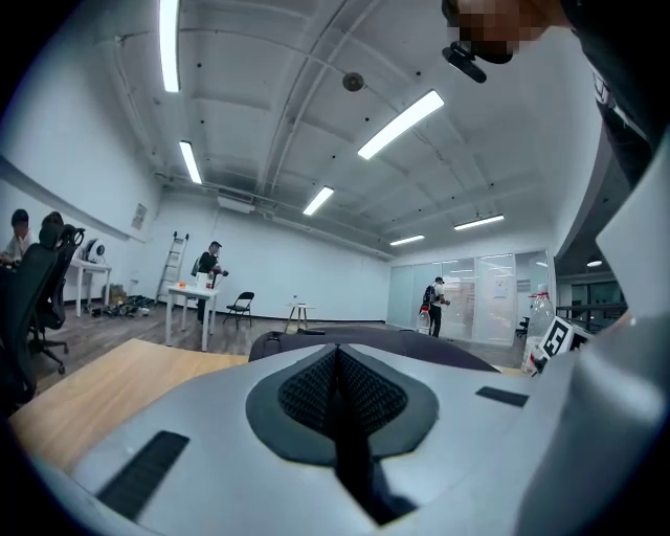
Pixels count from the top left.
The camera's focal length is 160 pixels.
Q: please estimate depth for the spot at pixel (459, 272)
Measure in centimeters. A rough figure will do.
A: ~420 centimeters
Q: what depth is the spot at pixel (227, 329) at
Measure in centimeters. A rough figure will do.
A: ~264 centimeters
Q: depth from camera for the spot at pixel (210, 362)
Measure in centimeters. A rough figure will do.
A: ~34 centimeters
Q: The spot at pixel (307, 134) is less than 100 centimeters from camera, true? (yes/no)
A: no
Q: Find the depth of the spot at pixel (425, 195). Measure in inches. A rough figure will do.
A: ~142 inches
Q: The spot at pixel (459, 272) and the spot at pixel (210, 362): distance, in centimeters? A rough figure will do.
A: ~569 centimeters
